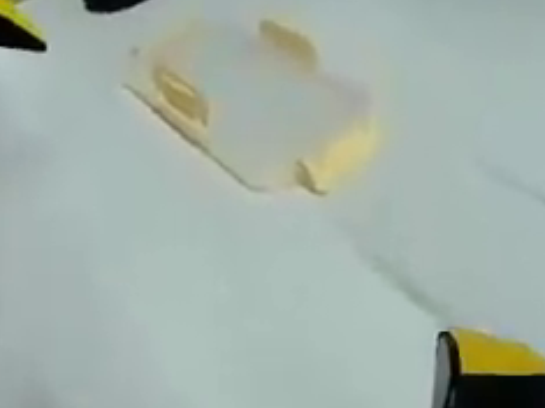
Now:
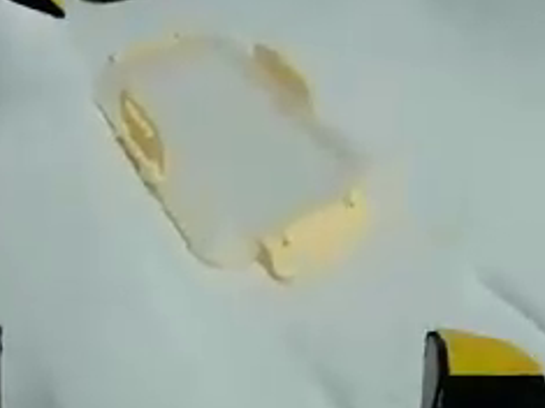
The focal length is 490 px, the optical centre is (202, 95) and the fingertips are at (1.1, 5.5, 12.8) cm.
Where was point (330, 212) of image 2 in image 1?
[351, 138]
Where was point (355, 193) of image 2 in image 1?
[371, 122]
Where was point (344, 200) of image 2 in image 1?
[362, 128]
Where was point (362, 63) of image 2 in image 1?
[352, 28]
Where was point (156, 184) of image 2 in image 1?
[198, 137]
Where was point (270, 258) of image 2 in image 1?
[311, 178]
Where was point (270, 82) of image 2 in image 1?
[276, 49]
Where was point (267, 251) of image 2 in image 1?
[308, 172]
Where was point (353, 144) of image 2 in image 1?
[358, 86]
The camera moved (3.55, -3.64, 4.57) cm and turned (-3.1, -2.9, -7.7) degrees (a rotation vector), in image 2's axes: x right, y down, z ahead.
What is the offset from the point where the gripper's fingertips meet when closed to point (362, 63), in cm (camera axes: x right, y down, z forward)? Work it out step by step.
In image 1: (352, 28)
Lens distortion: small
Without the rotation = (352, 28) rotated by (3.1, 2.9, 7.7) degrees = (391, 22)
Shift in y = 22 - 63 = -41 px
Pixels from centre = 22 - 95 = -73 px
Depth = (focal length * move down - pixels from centre * move ahead) / shift = (490 * (-3.64) - (-73) * 4.57) / (-41) = (-1783.6 - (-333.61)) / (-41) = -1449.99 / (-41) = 35.4 cm
Right of the camera: about 12.1 cm
Down from the camera: about -2.4 cm
From the fingertips = (right, down, depth) - fingertips = (12.1, -2.4, 35.4) - (1.1, 5.5, 12.8) = (11.0, -7.9, 22.6) cm
If I closed now, would that point be between the fingertips? no
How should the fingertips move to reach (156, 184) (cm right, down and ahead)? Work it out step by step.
In image 1: (198, 137)
Lens distortion: small
Without the rotation = (198, 137) rotated by (3.1, 2.9, 7.7) degrees = (219, 111)
Shift in y = 111 - 184 = -73 px
Pixels from centre = 111 - 95 = 16 px
Depth = (focal length * move down - pixels from centre * move ahead) / shift = (490 * (-3.64) - 16 * 4.57) / (-73) = (-1783.6 - 73.12) / (-73) = -1856.72 / (-73) = 25.4 cm
Right of the camera = (x - centre x) * depth / focal length = (156 - 202) * 25.4 / 490 = -2.4 cm
Down from the camera = (y - centre y) * depth / focal length = (184 - 95) * 25.4 / 490 = 4.6 cm
From the fingertips = (right, down, depth) - fingertips = (-2.4, 4.6, 25.4) - (1.1, 5.5, 12.8) = (-3.5, -0.9, 12.6) cm
If I closed now, would that point be between the fingertips? no
